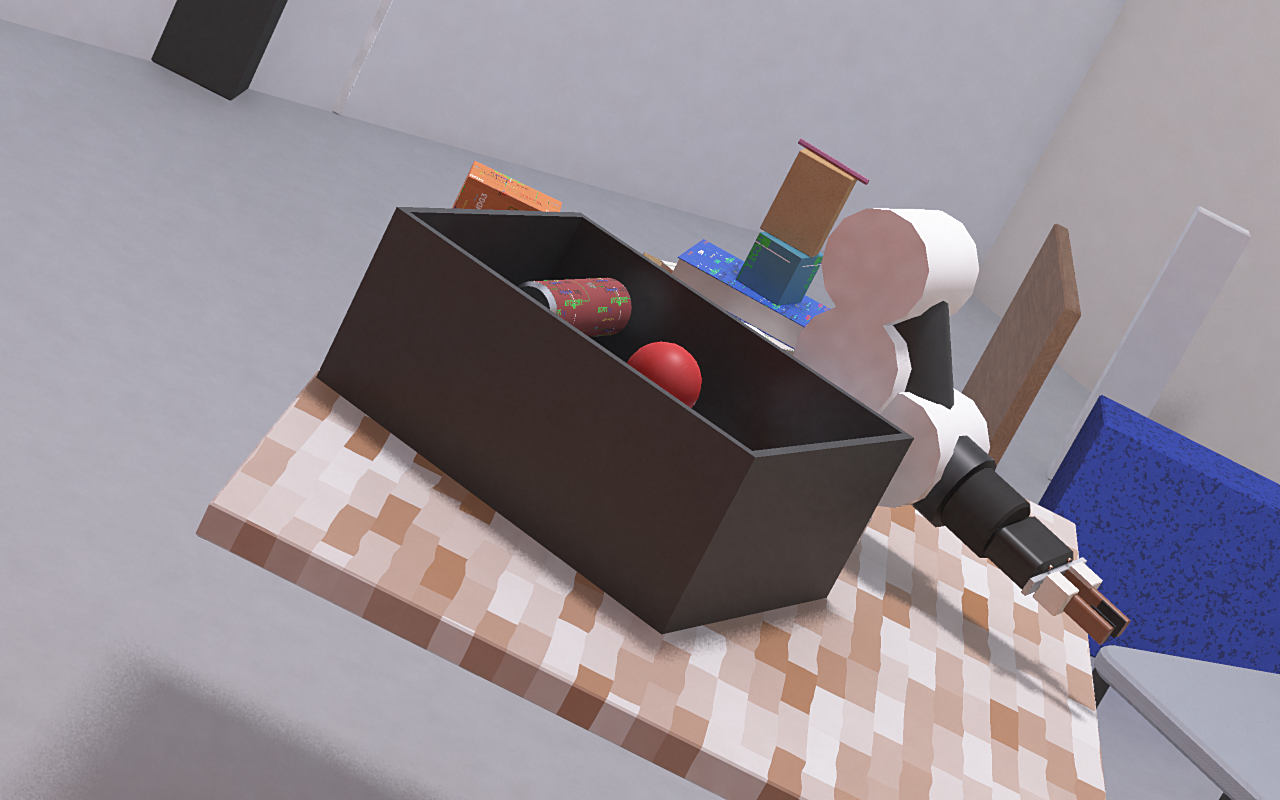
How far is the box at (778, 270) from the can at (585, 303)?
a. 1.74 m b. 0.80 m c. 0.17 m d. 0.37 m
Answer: d
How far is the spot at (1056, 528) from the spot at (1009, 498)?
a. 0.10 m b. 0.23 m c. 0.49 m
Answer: c
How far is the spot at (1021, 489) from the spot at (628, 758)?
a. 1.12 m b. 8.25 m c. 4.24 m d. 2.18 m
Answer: d
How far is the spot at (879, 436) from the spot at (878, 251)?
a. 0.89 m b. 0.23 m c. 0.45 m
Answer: b
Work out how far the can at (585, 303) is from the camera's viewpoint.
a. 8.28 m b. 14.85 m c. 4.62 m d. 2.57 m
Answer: d
